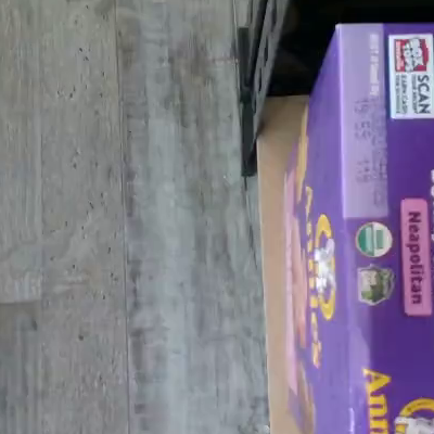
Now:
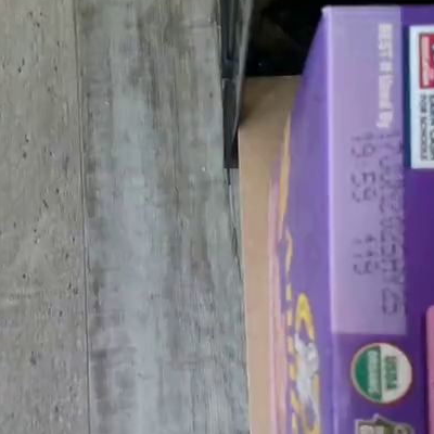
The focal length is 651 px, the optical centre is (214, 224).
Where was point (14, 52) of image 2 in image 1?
[67, 81]
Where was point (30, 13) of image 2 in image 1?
[80, 49]
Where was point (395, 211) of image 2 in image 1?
[381, 144]
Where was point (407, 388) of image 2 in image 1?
[389, 248]
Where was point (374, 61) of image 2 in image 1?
[367, 55]
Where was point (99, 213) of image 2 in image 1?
[136, 213]
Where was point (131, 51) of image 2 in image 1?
[164, 81]
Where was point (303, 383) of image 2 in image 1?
[322, 277]
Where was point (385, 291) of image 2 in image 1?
[375, 191]
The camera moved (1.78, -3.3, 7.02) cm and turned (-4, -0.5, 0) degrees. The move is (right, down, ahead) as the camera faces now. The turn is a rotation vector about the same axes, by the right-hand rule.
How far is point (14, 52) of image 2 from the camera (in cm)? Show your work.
Same point in image 1: (67, 81)
Lens distortion: small
With the camera's turn undone = (67, 81) rotated by (4, 0.5, 0) degrees = (70, 33)
Parallax in x = 70 - 14 = 56 px
Pixels from centre = 70 - 214 = -144 px
Depth = (focal length * move right - pixels from centre * move ahead) / parallax = (651 * 1.78 - (-144) * 7.02) / 56 = (1158.78 - (-1010.88)) / 56 = 2169.66 / 56 = 38.7 cm
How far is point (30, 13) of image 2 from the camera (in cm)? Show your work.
Same point in image 1: (80, 49)
Lens distortion: small
With the camera's turn undone = (80, 49) rotated by (4, 0.5, 0) degrees = (83, 0)
Parallax in x = 83 - 30 = 53 px
Pixels from centre = 83 - 214 = -131 px
Depth = (focal length * move right - pixels from centre * move ahead) / parallax = (651 * 1.78 - (-131) * 7.02) / 53 = (1158.78 - (-919.62)) / 53 = 2078.4 / 53 = 39.2 cm
